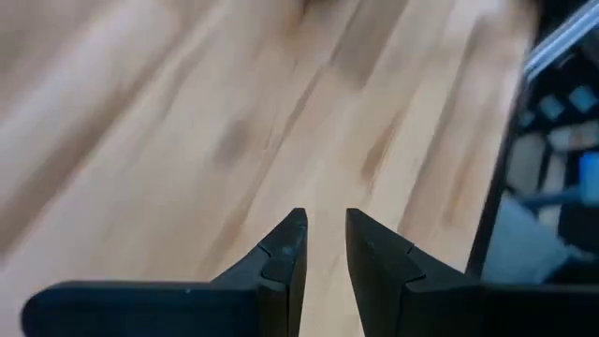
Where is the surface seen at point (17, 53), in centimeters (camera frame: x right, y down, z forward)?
(-15.6, -6.4, 16.5)

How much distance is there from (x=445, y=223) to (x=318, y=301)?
0.15 metres

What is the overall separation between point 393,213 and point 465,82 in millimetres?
181

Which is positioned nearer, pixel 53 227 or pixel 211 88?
pixel 53 227

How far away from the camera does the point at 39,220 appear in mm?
160

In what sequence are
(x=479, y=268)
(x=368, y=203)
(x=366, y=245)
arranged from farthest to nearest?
1. (x=479, y=268)
2. (x=368, y=203)
3. (x=366, y=245)

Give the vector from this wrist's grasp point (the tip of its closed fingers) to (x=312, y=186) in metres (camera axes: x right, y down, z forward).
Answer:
(-0.002, -0.007, 0.123)

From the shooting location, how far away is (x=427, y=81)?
0.30 metres

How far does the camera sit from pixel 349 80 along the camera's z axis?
0.860 ft

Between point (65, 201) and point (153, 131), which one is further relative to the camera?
point (153, 131)

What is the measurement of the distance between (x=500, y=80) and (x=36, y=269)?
45.8 cm

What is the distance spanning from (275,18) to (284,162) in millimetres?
115

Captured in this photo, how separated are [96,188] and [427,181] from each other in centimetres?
26.2

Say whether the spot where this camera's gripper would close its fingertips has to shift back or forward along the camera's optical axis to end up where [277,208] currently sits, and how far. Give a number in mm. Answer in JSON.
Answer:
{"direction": "forward", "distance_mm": 109}

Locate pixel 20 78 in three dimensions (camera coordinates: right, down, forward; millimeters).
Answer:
(-154, -51, 165)

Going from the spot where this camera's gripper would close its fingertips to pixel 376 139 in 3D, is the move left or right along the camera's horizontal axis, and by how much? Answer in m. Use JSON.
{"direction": "right", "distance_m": 0.056}

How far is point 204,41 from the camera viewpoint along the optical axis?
0.21m

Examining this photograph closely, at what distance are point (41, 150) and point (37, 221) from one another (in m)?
0.04

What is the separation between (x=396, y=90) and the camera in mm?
284

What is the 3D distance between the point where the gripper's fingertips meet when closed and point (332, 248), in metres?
0.13

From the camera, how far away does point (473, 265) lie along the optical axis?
0.30 m

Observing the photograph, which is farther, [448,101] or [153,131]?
[448,101]

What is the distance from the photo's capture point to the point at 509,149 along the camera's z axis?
350mm

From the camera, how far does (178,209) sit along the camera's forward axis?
0.625 feet

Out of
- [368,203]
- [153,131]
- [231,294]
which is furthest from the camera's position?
[368,203]

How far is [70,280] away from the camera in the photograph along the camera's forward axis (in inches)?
6.41

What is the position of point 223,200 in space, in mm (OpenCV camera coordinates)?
(-52, 20, 203)
